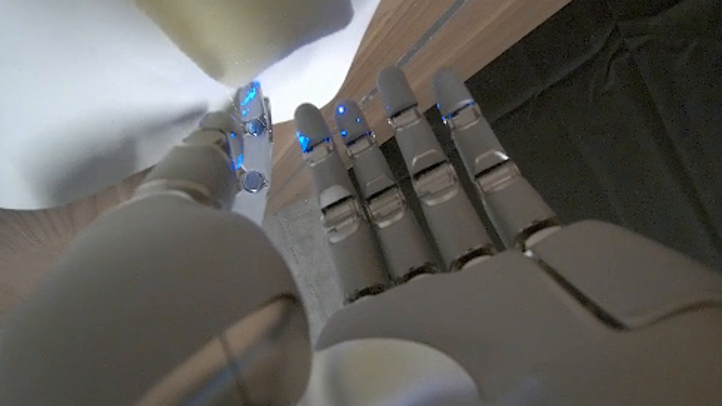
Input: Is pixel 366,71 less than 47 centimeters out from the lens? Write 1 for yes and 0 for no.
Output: 1
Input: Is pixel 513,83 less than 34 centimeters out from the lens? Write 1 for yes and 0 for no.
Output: 0
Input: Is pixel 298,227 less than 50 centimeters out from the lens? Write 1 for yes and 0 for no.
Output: 0
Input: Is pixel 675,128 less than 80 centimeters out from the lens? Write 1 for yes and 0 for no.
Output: 1
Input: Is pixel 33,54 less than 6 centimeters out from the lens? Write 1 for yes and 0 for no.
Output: 0
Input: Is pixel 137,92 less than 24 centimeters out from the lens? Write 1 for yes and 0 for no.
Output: 1
